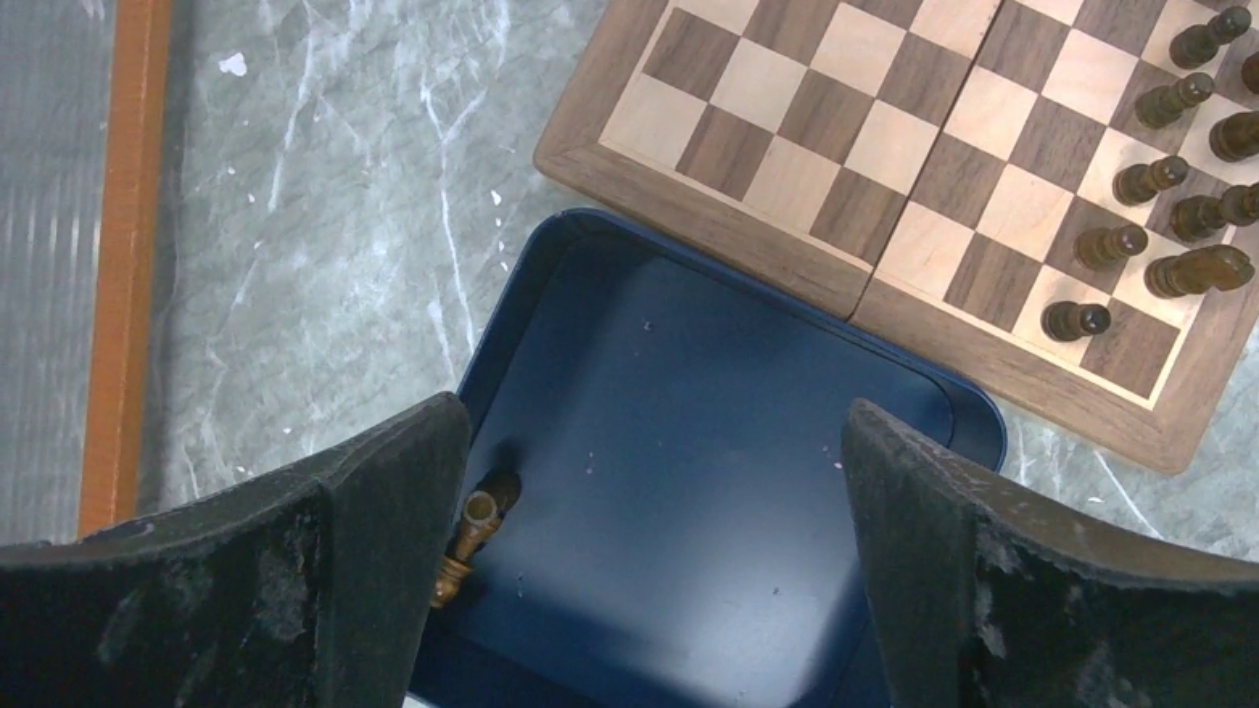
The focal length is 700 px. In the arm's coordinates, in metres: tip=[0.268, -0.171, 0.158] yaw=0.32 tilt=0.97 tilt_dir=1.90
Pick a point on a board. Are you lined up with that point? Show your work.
Board: pixel (846, 108)
Spot straight below the gripper: (674, 396)
Error right in the image ≈ 0.068 m
Error up in the image ≈ 0.116 m
Image right, in the arm's axes = (cos(yaw), sin(yaw)) = (cos(0.32), sin(0.32)) = (0.949, 0.315)
Image up, in the arm's axes = (-sin(yaw), cos(yaw)) = (-0.315, 0.949)
Move = error right · image right + error up · image up = 0.068 · (0.949, 0.315) + 0.116 · (-0.315, 0.949) = (0.028, 0.132) m
Target = tip + move = (0.268, -0.171) + (0.028, 0.132) = (0.296, -0.039) m
Length of the move = √(0.028² + 0.132²) = 0.135 m
Lined up (within 0.02 m)? 0.135 ≥ 0.02, so no
